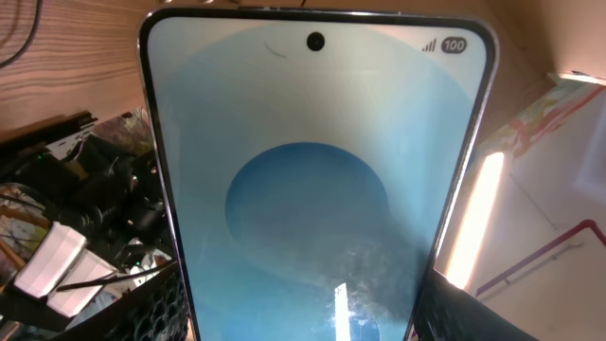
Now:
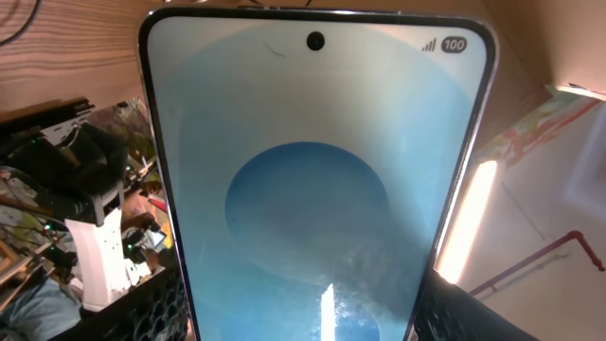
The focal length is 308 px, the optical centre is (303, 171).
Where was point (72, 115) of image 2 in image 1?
[76, 129]
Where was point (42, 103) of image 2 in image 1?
[46, 119]
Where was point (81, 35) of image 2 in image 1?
[80, 51]
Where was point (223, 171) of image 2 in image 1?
moved
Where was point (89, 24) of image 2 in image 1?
[87, 39]
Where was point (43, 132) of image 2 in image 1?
[48, 147]
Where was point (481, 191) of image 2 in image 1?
[489, 184]
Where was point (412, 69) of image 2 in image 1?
moved
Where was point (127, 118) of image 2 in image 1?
[132, 128]
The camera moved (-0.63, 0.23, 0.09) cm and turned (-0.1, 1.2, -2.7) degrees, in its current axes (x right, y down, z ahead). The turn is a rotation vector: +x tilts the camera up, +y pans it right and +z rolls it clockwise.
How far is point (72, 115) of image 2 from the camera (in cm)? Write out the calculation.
Match in image 1: (76, 129)
Lens distortion: small
Without the rotation = (76, 129) rotated by (0.1, -1.2, 2.7) degrees = (68, 117)
Disparity in x = 68 - 72 = -4 px, too small to triangulate
Depth ≈ 49.9 cm
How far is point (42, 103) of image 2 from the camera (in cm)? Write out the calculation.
Match in image 1: (46, 119)
Lens distortion: small
Without the rotation = (46, 119) rotated by (0.1, -1.2, 2.7) degrees = (38, 105)
Disparity in x = 38 - 42 = -4 px, too small to triangulate
Depth ≈ 43.6 cm
